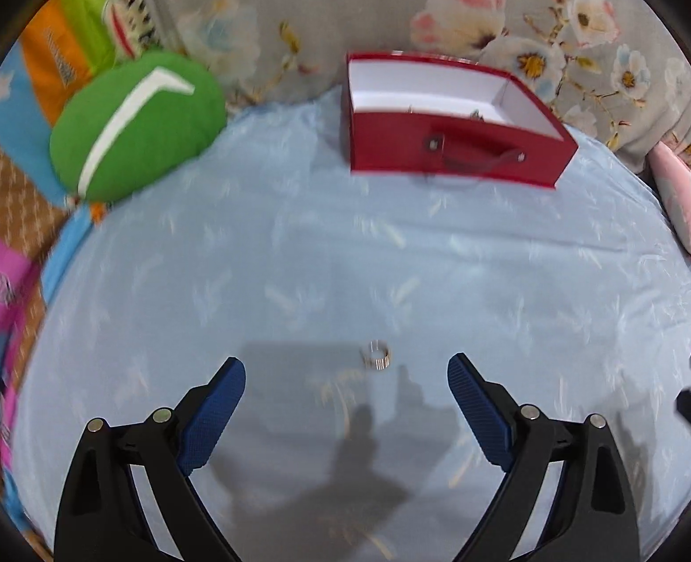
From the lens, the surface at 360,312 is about 21 centimetres away.
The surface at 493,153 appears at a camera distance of 28 centimetres.
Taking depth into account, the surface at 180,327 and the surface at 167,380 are 5 centimetres apart.
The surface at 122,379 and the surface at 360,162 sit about 35 centimetres from each other.
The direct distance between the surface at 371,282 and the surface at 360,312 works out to 3 centimetres.
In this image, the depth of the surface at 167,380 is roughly 17 centimetres.
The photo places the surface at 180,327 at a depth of 20 centimetres.
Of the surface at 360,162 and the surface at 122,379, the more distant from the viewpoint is the surface at 360,162.
